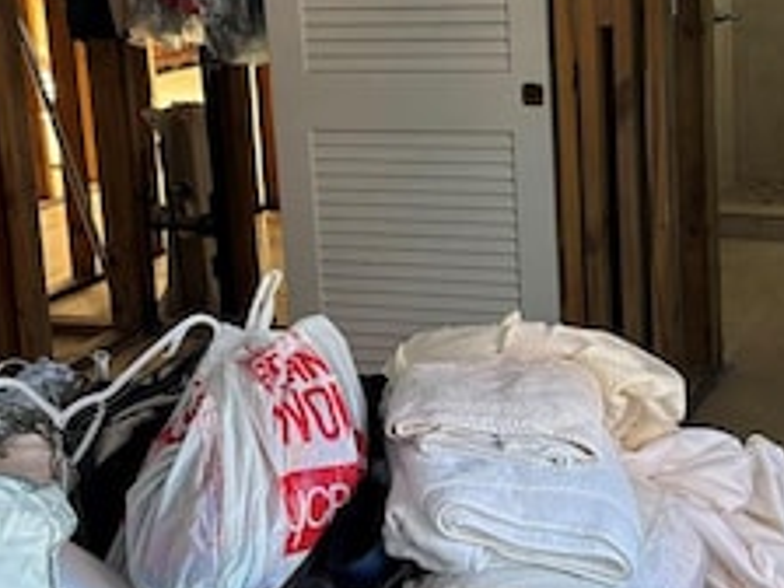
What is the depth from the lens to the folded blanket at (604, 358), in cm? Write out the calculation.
Edge pixels: (410, 337), (685, 418)
True size across the line of sight ~ 36.1 cm
Size in pixels = sqrt((685 - 410)**2 + (418 - 337)**2) = 287 px
Focal length ~ 1630 px
Distance = focal length * true size / size in pixels = 1630 * 36.1 / 287 = 205.0 cm
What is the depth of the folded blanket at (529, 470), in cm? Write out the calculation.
Edge pixels: (384, 520), (643, 520)
True size across the line of sight ~ 27.2 cm
Size in pixels = 643 - 384 = 259 px
Distance = focal length * true size / size in pixels = 1630 * 27.2 / 259 = 171.2 cm
